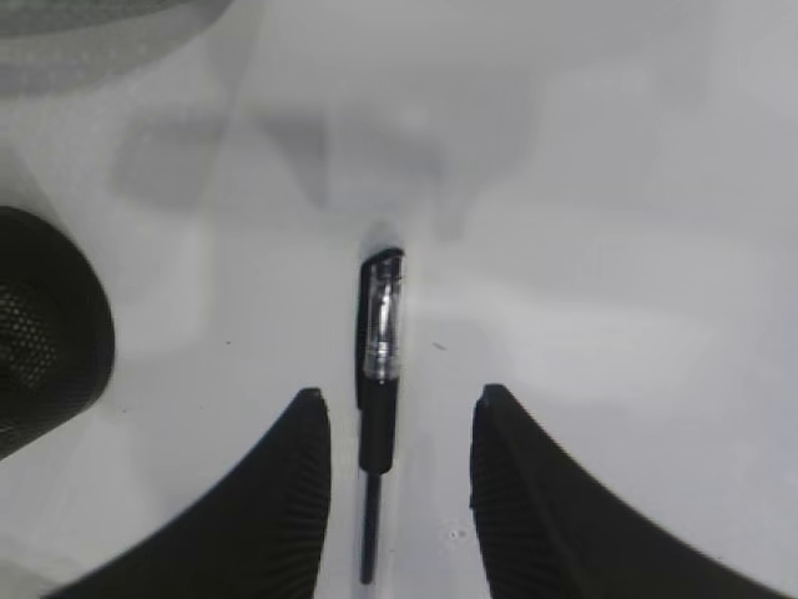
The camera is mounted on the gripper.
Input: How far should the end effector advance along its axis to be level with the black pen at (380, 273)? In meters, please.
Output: 0.050 m
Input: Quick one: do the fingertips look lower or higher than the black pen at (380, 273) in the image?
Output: lower
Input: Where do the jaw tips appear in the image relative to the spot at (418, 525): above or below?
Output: above
